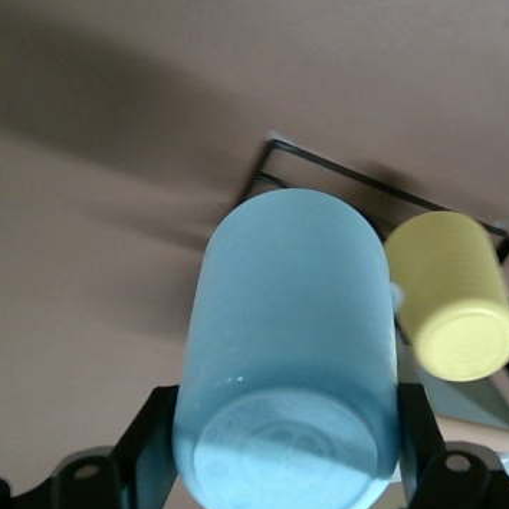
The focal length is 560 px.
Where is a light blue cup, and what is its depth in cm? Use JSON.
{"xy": [286, 436], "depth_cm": 12.7}
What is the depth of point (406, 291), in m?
0.32
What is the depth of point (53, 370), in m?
0.45
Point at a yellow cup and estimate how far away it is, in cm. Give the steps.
Position in the image: (456, 315)
Opposite edges: (422, 214), (478, 379)
Size in pixels = sqrt((478 - 422)**2 + (379 - 214)**2) = 174 px
Real size ~ 10.2 cm
Distance from the camera = focal length * real size / size in pixels = 560 * 10.2 / 174 = 32.8 cm
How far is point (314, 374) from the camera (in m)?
0.13
